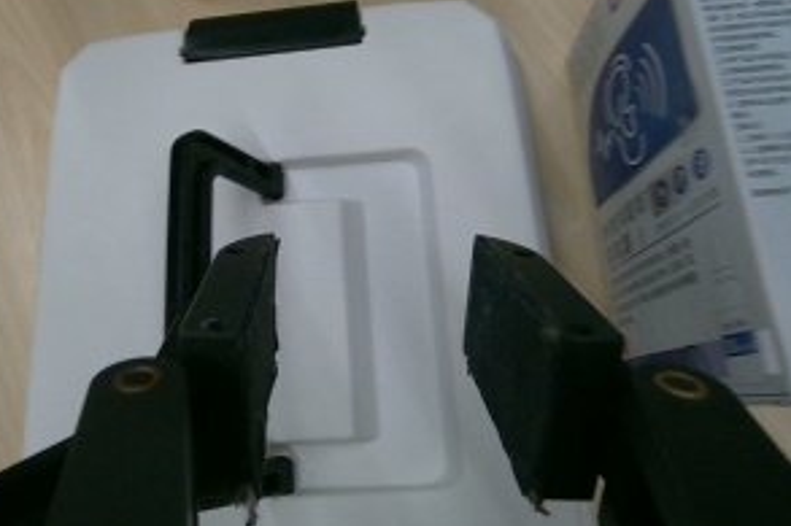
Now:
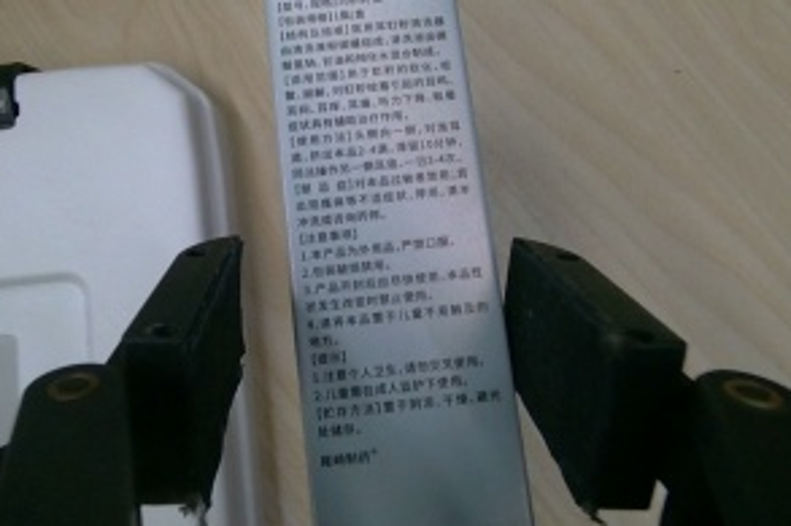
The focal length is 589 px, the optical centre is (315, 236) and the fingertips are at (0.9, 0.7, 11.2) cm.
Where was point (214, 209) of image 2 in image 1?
[523, 110]
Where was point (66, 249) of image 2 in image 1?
[409, 132]
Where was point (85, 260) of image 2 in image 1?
[425, 140]
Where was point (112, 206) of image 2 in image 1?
[444, 102]
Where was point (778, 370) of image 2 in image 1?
out of view
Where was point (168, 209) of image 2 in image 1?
[491, 105]
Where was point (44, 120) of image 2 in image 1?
[385, 38]
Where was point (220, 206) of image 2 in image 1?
[525, 109]
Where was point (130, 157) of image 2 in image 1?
[458, 66]
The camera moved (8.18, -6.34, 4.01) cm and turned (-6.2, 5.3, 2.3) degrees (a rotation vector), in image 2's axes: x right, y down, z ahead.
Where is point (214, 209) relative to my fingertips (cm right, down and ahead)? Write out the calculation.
Same point in image 1: (523, 110)
Lens distortion: small
Corrected for the turn = (523, 110) rotated by (6.2, -5.3, -2.3) degrees = (462, 39)
Parallax in x = 462 - 214 = 248 px
Pixels from centre = 462 - 315 = 147 px
Depth = (focal length · move right - pixels from centre · move ahead) / parallax = (589 · 8.18 - 147 · 4.01) / 248 = (4818.02 - 589.47) / 248 = 4228.55 / 248 = 17.1 cm
Right of the camera = (x - centre x) · depth / focal length = (214 - 315) · 17.1 / 589 = -2.9 cm
Down from the camera = (y - centre y) · depth / focal length = (209 - 236) · 17.1 / 589 = -0.8 cm
Offset = (right, down, depth) - fingertips = (-2.9, -0.8, 17.1) - (0.9, 0.7, 11.2) = (-3.8, -1.5, 5.9) cm
Would the fingertips close on that exact spot? no
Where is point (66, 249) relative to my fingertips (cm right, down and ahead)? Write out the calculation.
Same point in image 1: (409, 132)
Lens distortion: small
Corrected for the turn = (409, 132) rotated by (6.2, -5.3, -2.3) degrees = (350, 63)
Parallax in x = 350 - 66 = 284 px
Pixels from centre = 350 - 315 = 35 px
Depth = (focal length · move right - pixels from centre · move ahead) / parallax = (589 · 8.18 - 35 · 4.01) / 284 = (4818.02 - 140.35) / 284 = 4677.67 / 284 = 16.5 cm
Right of the camera = (x - centre x) · depth / focal length = (66 - 315) · 16.5 / 589 = -7.0 cm
Down from the camera = (y - centre y) · depth / focal length = (249 - 236) · 16.5 / 589 = 0.4 cm
Offset = (right, down, depth) - fingertips = (-7.0, 0.4, 16.5) - (0.9, 0.7, 11.2) = (-7.9, -0.3, 5.3) cm
Would the fingertips close on that exact spot? no
